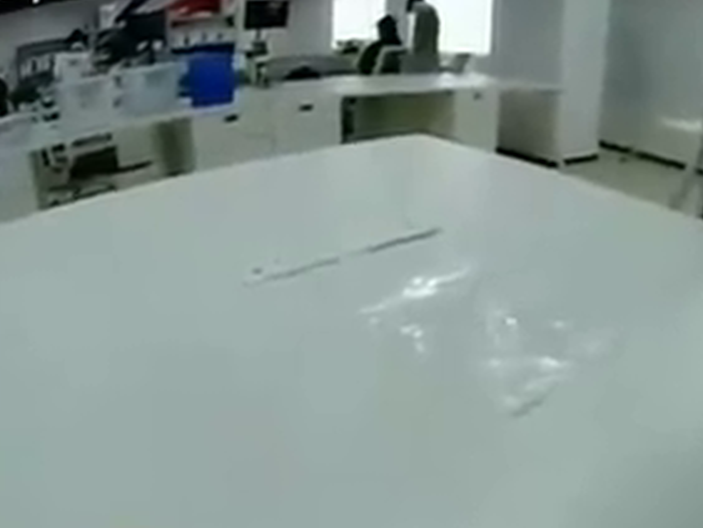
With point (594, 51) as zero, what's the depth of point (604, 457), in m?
-3.70 m
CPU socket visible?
no
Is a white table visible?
yes
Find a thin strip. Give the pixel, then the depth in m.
(347, 247), 0.71 m
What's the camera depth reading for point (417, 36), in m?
4.07 m
